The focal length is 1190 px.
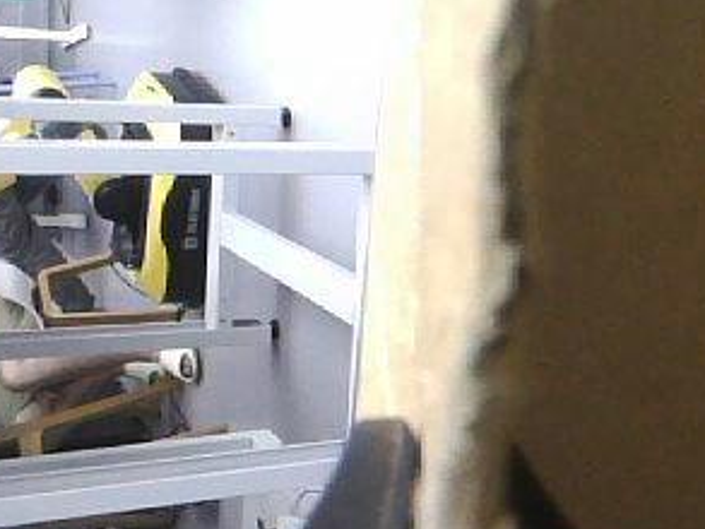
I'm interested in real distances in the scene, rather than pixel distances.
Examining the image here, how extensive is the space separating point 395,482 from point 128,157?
195.7 centimetres

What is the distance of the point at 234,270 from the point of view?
11.128 feet

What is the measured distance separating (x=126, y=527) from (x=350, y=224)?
1.546 m

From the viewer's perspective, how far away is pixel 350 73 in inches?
108.21

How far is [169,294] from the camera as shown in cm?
351.9

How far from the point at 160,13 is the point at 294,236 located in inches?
57.61

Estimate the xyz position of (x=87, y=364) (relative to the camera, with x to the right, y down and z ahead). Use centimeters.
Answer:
(-80.2, 30.1, 370.8)

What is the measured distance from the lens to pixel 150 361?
378.2cm

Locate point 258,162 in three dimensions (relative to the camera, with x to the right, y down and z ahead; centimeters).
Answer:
(-16.8, -18.4, 213.3)

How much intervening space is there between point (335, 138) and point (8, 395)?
1.442 meters

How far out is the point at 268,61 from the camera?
3.206 metres

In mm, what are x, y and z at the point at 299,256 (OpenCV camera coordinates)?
(-122, -20, 2755)

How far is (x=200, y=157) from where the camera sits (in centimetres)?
207.6

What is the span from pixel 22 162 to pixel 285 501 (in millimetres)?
1035

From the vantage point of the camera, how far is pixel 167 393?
3700mm

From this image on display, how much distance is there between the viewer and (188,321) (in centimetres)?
352.6

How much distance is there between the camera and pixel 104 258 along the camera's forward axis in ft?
12.018
